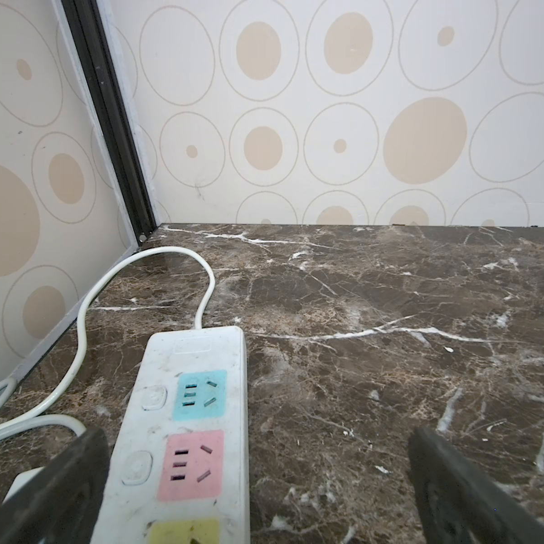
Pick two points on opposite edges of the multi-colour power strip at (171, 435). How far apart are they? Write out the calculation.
Physical size ~ 8.3 cm
Endpoints: (118, 435), (247, 435)
Size in pixels = 247 - 118 = 129 px
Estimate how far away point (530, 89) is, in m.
0.372
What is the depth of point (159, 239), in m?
0.454
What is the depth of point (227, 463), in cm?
17.4
